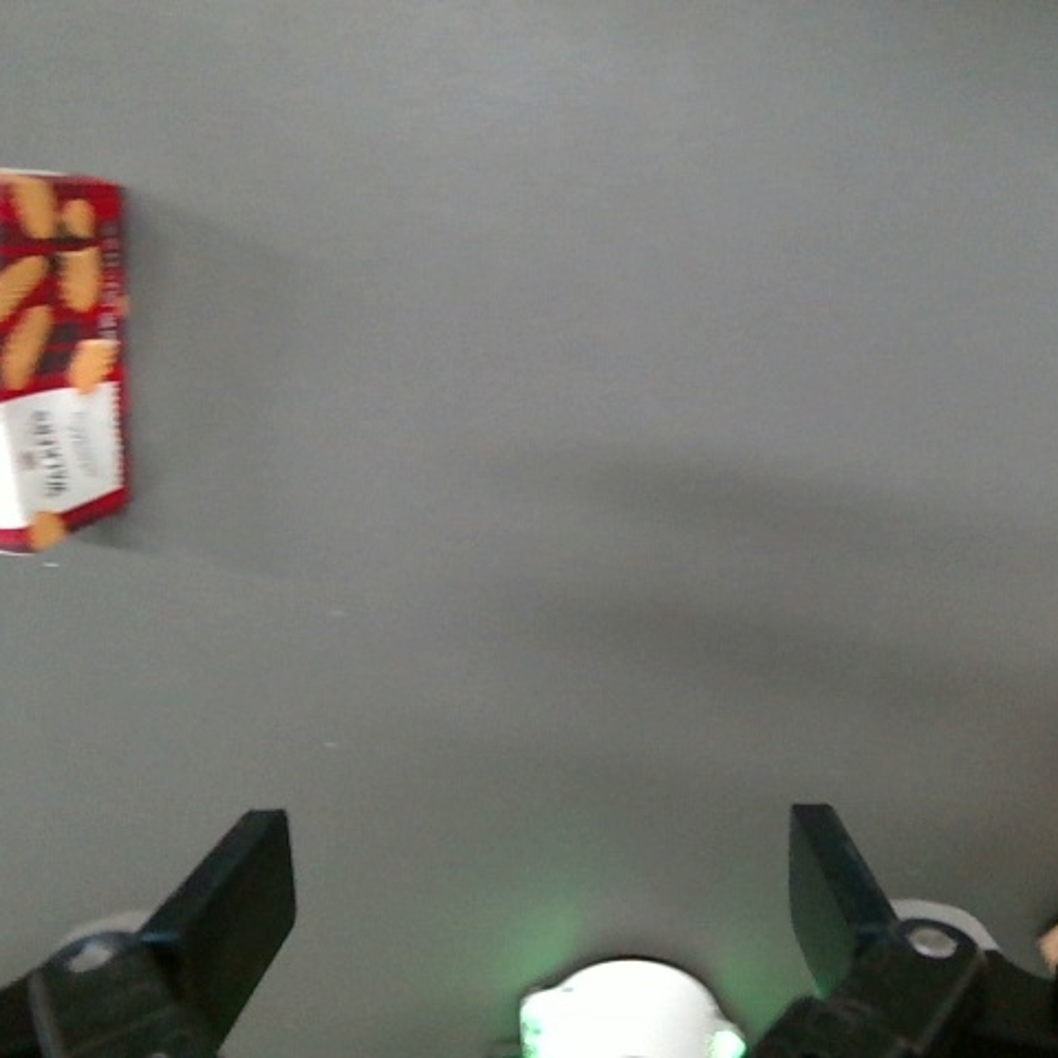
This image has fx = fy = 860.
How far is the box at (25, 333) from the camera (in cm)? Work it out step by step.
True size ≈ 21.3 cm
Opposite edges: (19, 171), (35, 550)
Apparent size = √((35 − 19)² + (550 − 171)²) = 379 px
Distance = focal length × true size ÷ apparent size = 860 × 21.3 ÷ 379 = 48.3 cm
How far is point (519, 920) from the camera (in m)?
0.709
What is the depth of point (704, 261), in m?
0.520
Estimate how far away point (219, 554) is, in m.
0.608
